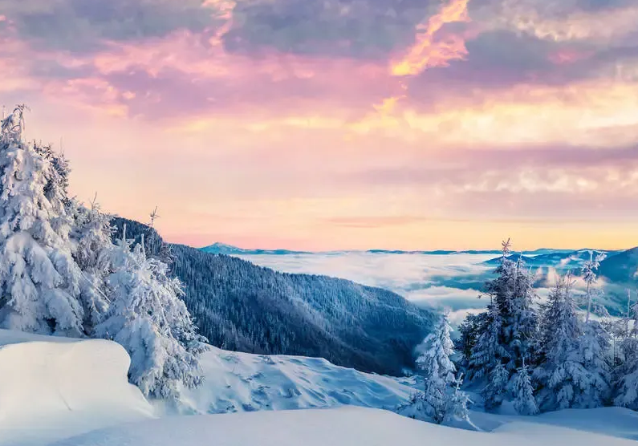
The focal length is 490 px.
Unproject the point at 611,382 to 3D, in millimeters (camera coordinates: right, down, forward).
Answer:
(16331, 8958, 27234)

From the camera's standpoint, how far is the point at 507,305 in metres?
29.7

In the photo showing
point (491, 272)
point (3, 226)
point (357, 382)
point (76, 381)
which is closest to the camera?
point (76, 381)

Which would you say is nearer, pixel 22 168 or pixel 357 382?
pixel 22 168

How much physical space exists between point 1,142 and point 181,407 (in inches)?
509

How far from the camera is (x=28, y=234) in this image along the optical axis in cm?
1847

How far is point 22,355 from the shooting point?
30.7 feet

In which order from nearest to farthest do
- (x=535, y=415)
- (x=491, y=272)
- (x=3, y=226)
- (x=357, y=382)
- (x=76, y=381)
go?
(x=76, y=381) < (x=3, y=226) < (x=535, y=415) < (x=491, y=272) < (x=357, y=382)

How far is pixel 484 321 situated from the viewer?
31.3m

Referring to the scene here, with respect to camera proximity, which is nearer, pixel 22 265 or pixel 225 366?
pixel 22 265

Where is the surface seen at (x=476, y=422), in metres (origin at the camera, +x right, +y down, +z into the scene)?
(7.19, 9.17, 22.00)

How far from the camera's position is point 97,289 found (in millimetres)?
20447

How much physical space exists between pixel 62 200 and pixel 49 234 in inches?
129

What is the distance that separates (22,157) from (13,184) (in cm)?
104

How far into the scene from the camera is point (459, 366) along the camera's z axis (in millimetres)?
35302

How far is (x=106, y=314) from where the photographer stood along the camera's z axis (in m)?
20.4

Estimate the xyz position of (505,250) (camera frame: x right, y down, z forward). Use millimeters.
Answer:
(11335, 1784, 30228)

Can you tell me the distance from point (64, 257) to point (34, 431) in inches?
490

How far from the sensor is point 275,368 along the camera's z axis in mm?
35100

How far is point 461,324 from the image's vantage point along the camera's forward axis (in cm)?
3808

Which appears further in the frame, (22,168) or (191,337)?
(191,337)

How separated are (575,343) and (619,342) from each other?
4.48m

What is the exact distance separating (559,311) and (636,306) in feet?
13.2
